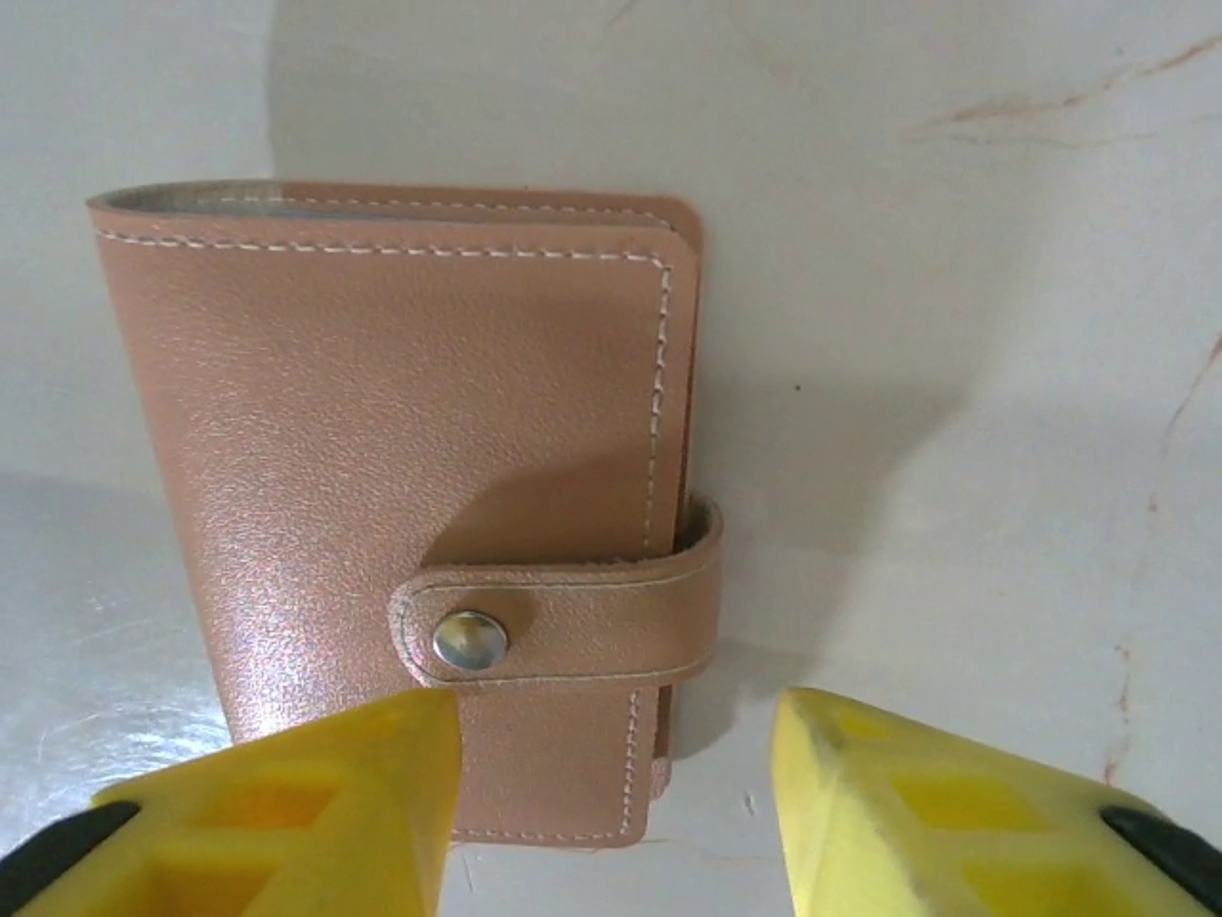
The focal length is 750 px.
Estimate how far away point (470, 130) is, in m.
0.096
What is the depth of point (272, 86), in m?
0.098
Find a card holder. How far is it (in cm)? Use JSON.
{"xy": [417, 392], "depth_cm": 8.8}
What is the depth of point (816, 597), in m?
0.116
